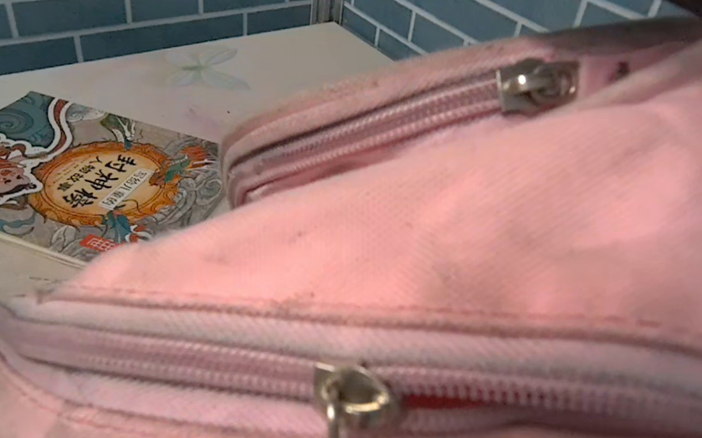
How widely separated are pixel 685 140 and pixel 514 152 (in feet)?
0.085

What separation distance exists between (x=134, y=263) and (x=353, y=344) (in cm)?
4.6

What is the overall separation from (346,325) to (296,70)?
59.3 cm

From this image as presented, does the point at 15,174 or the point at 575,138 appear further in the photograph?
the point at 15,174

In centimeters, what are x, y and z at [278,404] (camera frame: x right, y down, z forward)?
(-1.2, 2.9, 9.3)

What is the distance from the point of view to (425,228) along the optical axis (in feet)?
0.311

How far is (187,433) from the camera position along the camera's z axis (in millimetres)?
96

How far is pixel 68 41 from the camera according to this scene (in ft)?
2.141

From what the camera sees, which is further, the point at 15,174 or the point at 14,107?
the point at 14,107

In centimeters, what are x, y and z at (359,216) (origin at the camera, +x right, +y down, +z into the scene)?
(0.1, 0.0, 9.8)

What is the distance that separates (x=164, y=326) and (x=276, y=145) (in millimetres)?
60

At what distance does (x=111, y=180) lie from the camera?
455 mm

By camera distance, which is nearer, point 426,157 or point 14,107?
point 426,157

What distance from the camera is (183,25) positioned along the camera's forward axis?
727 mm

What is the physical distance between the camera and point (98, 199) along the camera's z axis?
433 mm

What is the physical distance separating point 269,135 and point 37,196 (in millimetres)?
362

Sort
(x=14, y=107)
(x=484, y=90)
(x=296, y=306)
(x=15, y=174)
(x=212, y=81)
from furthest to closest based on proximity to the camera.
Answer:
1. (x=212, y=81)
2. (x=14, y=107)
3. (x=15, y=174)
4. (x=484, y=90)
5. (x=296, y=306)

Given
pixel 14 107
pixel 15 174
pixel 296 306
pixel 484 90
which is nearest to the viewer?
pixel 296 306

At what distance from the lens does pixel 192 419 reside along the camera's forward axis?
9.6 cm

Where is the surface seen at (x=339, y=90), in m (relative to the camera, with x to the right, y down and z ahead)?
(-0.003, -0.029, 0.138)

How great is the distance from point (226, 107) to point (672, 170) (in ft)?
1.704

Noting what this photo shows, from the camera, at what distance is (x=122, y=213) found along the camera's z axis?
1.395ft

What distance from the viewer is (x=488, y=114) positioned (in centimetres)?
11.9
